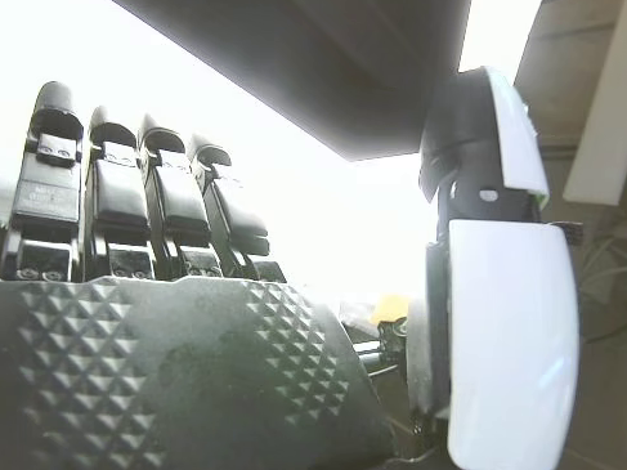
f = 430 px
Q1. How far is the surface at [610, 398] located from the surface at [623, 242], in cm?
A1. The vector from the surface at [610, 398] to the surface at [623, 242] has a length of 66.0cm.

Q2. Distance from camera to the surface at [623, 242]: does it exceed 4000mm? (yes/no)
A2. No.

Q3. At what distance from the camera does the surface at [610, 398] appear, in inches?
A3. In camera coordinates, the surface at [610, 398] has a depth of 67.2in.

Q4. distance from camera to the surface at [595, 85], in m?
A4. The depth of the surface at [595, 85] is 2.060m.

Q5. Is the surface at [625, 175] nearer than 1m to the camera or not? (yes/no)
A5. No.

